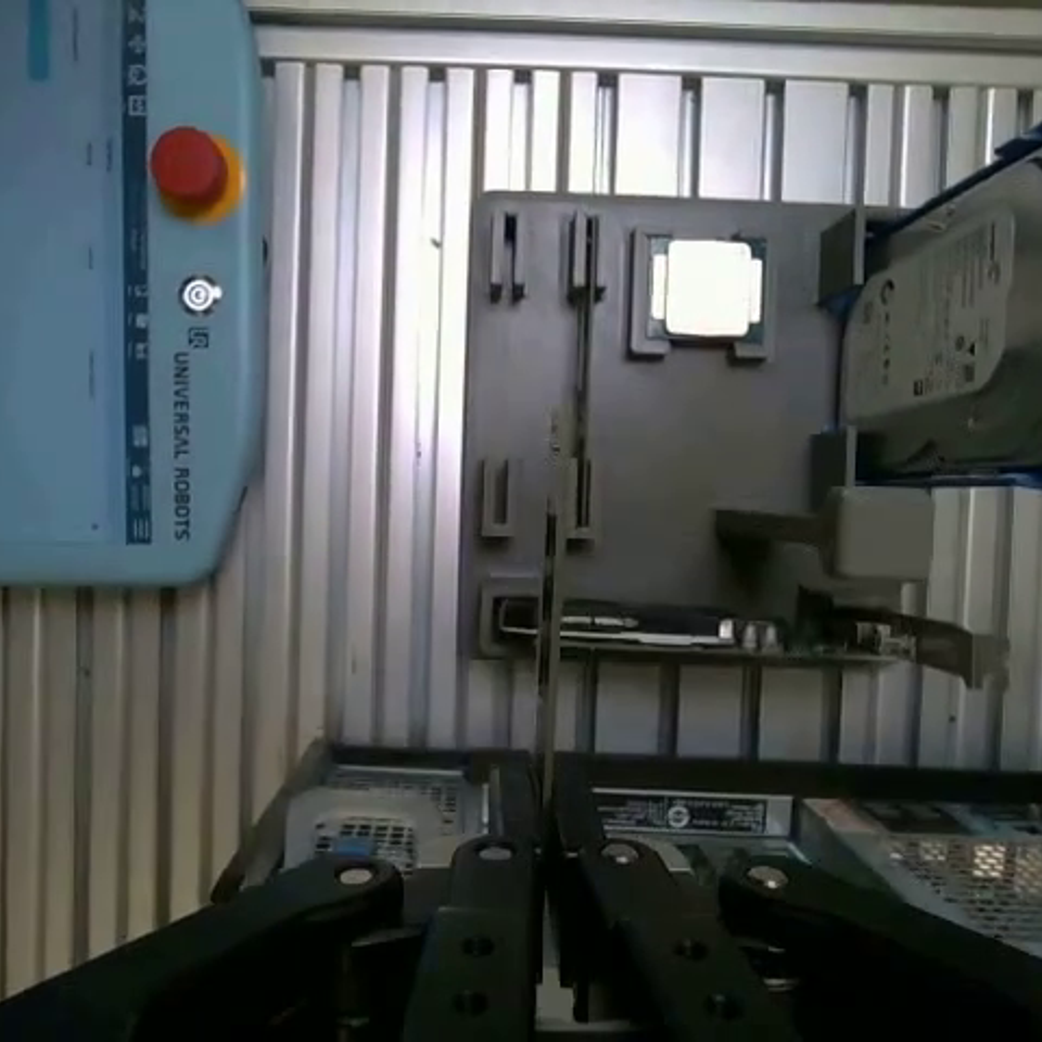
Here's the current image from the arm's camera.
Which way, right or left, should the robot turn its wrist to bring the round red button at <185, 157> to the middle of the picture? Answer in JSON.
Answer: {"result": "left"}
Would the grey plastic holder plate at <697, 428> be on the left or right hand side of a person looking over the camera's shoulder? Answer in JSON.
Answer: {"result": "right"}
